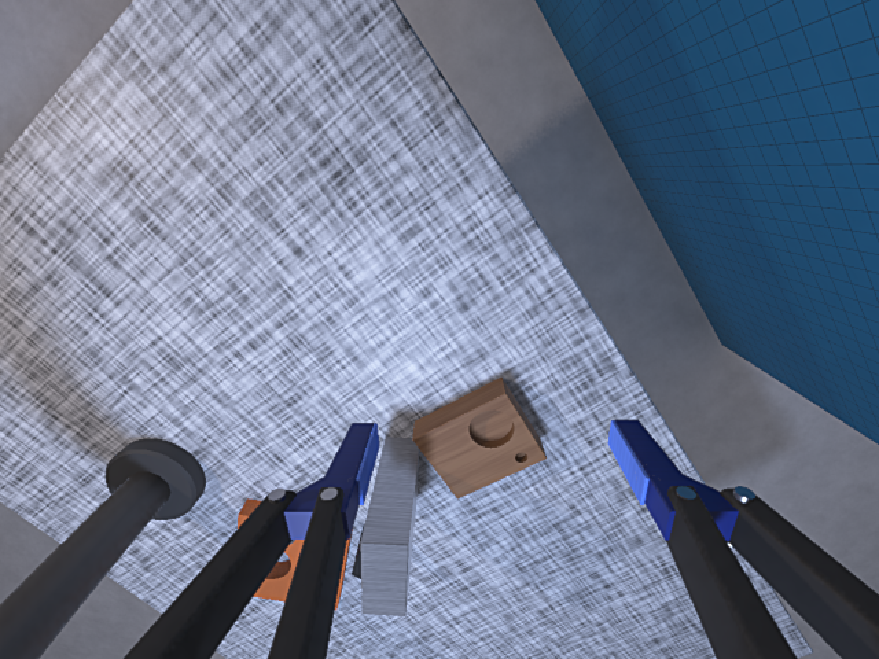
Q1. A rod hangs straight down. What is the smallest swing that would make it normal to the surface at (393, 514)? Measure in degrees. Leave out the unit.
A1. 90

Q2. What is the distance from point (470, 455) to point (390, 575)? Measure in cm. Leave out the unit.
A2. 11.6

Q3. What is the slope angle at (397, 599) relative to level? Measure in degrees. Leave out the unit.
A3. 1

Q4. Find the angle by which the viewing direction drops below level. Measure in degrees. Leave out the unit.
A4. 68

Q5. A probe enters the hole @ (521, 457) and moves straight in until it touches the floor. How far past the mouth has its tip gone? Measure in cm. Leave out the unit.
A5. 0.8

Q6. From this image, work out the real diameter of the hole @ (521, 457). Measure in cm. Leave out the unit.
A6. 1.2

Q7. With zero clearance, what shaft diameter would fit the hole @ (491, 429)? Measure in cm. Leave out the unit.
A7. 4.0

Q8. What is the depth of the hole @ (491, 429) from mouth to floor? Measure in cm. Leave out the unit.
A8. 1.0

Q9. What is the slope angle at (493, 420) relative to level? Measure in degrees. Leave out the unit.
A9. 0

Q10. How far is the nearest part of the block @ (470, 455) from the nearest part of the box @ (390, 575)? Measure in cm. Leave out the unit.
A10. 0.6

